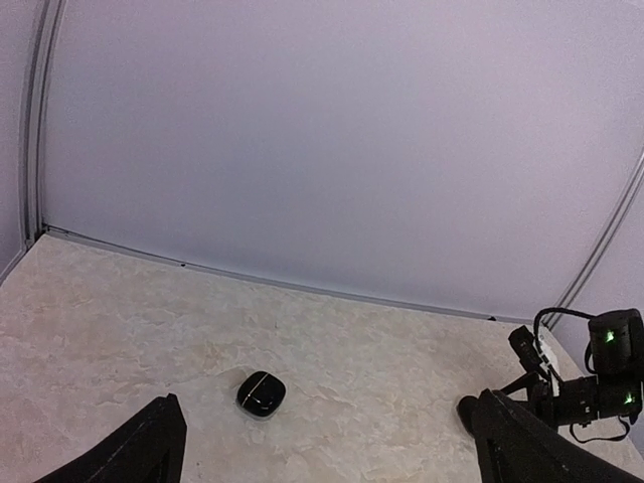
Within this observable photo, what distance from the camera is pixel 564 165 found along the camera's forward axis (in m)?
0.594

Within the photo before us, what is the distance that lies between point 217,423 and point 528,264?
70.6 cm

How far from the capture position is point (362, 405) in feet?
1.332

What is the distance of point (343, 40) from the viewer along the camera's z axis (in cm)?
43.2

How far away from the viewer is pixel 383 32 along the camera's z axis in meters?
0.433

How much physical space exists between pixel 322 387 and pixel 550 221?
597 millimetres

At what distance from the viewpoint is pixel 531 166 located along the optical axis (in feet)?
1.913

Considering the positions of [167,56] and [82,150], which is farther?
[82,150]

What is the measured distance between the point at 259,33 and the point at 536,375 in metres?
0.560

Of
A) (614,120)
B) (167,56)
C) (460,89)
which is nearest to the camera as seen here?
(167,56)

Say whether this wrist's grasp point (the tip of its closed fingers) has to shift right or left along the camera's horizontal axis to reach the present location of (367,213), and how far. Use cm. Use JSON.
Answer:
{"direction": "right", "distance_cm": 7.1}

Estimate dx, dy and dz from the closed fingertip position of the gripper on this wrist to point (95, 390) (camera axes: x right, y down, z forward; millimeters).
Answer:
(-232, 100, 192)

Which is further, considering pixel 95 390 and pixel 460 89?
pixel 460 89

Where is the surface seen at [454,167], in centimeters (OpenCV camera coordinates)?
(21.9, -12.5, 55.9)

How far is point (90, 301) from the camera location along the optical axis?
38.1cm

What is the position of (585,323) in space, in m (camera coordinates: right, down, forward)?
(0.687, 0.213, 0.740)

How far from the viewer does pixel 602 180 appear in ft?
2.078

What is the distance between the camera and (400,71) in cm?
46.7

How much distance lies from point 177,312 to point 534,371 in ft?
1.498

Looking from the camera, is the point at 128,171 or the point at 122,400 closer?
the point at 122,400

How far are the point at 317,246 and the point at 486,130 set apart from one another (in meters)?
0.347

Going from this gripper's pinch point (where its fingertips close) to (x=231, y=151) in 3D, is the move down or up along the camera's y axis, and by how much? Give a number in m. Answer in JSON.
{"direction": "up", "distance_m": 0.180}

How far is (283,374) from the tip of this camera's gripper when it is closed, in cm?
33.7

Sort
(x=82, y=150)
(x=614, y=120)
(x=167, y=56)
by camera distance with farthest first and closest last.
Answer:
(x=614, y=120)
(x=82, y=150)
(x=167, y=56)

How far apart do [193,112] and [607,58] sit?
2.537ft

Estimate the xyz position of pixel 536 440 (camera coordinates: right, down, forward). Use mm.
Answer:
(50, 47, 64)

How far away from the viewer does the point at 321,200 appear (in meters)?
0.550
